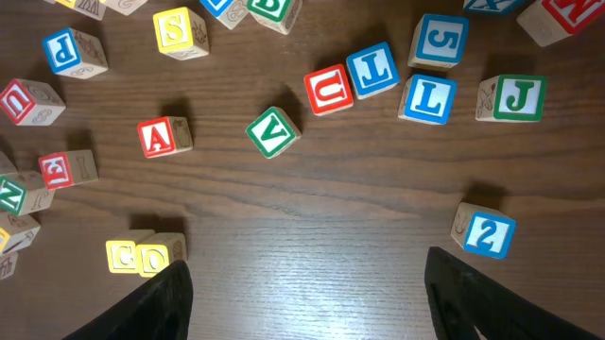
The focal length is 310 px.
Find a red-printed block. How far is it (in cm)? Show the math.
Location: (326, 81)
Edge pixels: (322, 70), (335, 111)
Apparent size = sqrt((335 - 322)**2 + (111 - 70)**2) = 43 px
Physical size ~ 3.1 cm
Depth = focal length * physical size / apparent size = 310 * 3.1 / 43 = 22.3 cm
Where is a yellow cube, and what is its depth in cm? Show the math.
Location: (181, 33)
Edge pixels: (157, 38), (205, 29)
Apparent size = sqrt((205 - 157)**2 + (38 - 29)**2) = 49 px
Physical size ~ 3.9 cm
Depth = focal length * physical size / apparent size = 310 * 3.9 / 49 = 24.7 cm
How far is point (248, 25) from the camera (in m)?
0.26
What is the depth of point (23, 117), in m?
0.27
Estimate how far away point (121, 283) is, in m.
0.31
